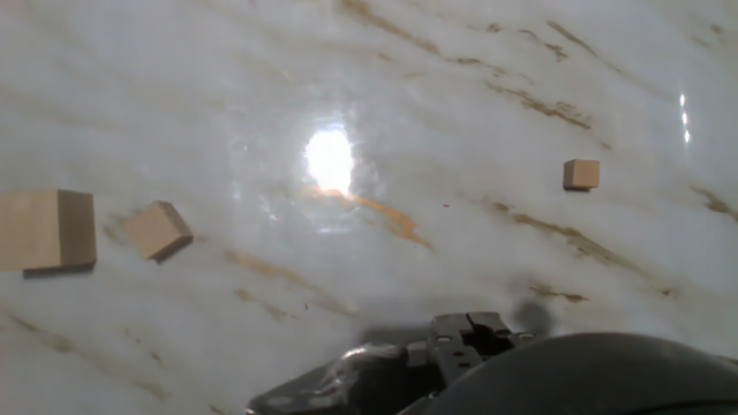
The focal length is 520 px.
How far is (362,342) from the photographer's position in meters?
0.39

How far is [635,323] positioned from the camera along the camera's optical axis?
0.41 meters

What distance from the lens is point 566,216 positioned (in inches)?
16.14

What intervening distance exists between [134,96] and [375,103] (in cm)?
18.1

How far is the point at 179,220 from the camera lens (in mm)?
380

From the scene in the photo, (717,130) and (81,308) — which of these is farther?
(717,130)

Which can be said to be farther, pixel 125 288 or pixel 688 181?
pixel 688 181

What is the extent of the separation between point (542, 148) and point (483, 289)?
4.76 inches

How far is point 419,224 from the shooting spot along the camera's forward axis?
1.319ft

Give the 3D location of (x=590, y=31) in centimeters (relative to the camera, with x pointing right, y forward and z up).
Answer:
(17.2, 42.1, 14.4)

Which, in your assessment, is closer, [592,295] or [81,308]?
[81,308]

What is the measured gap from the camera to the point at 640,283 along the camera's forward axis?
16.16 inches

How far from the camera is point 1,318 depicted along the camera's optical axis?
37.8cm

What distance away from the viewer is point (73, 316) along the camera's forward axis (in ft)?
1.25

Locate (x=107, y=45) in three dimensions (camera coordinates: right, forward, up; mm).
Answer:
(-202, 394, 124)

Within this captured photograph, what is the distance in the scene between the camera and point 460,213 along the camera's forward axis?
0.41 m

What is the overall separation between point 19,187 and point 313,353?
24.8 cm

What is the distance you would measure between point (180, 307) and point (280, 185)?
11.6cm

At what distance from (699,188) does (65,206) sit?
0.47 metres

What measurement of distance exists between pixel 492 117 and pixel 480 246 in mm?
102

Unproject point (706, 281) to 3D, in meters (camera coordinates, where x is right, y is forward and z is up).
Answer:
(0.261, 0.414, -0.056)
